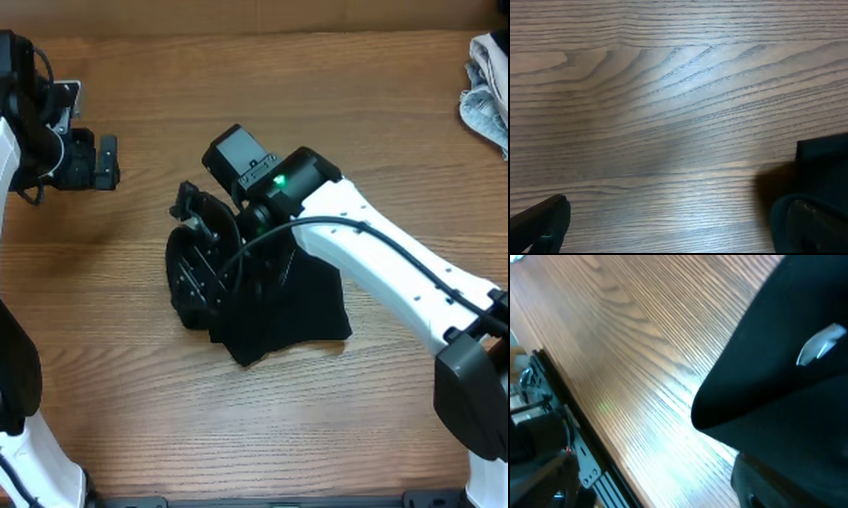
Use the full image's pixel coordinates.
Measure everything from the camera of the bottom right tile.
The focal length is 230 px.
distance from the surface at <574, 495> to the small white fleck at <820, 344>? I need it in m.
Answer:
0.184 meters.
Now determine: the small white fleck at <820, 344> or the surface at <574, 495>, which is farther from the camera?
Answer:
The small white fleck at <820, 344>.
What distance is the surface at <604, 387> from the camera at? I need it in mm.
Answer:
320 millimeters.
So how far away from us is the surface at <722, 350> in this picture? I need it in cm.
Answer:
19.7 centimeters.
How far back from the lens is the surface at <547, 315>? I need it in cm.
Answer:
36.8 centimeters.
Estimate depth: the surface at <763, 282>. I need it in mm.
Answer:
188 millimeters.
